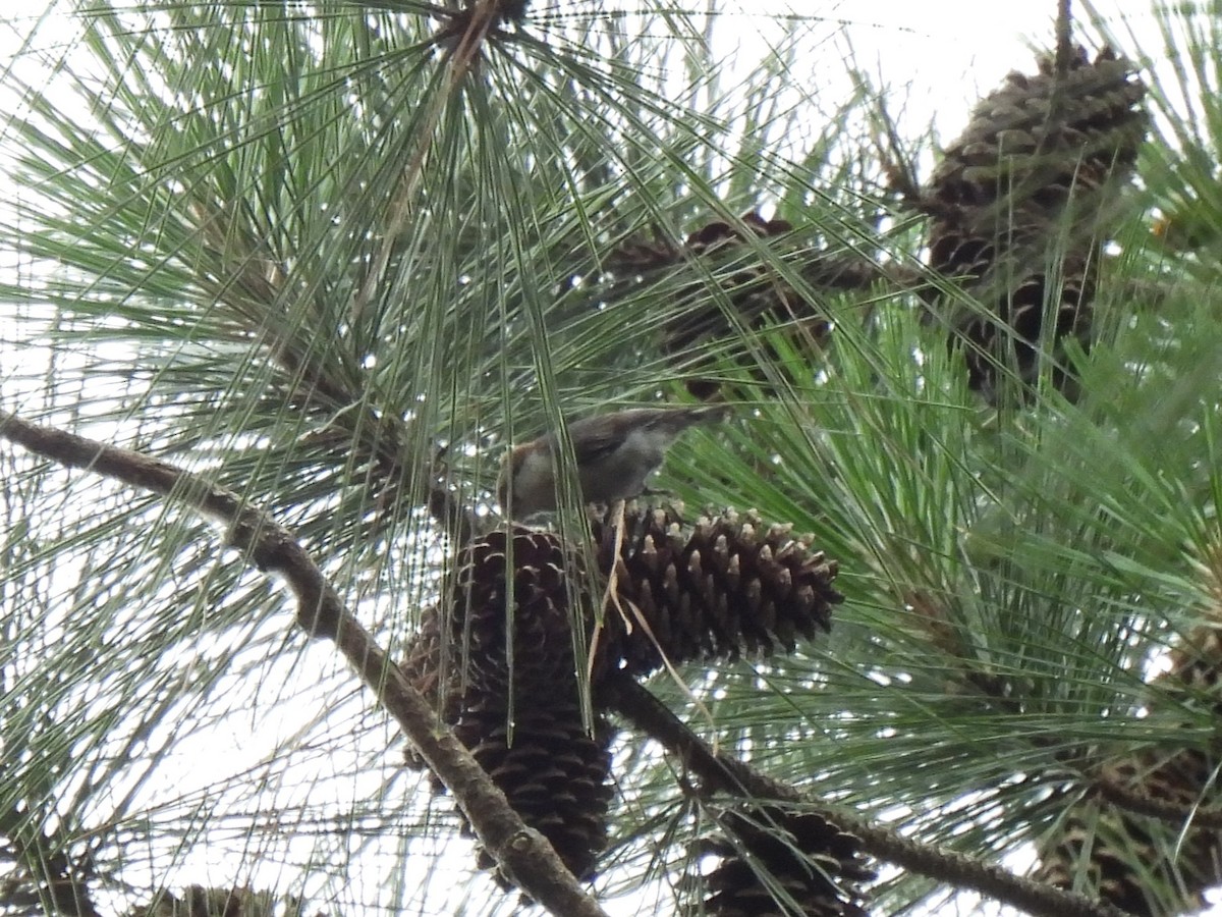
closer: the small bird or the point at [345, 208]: The point at [345, 208].
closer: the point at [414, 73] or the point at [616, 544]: The point at [414, 73].
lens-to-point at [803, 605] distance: 786 mm.
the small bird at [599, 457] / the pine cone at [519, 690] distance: 145 mm.
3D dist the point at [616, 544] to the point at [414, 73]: 207 mm.
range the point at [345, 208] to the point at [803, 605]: 222 mm.
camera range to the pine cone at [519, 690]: 801 mm.
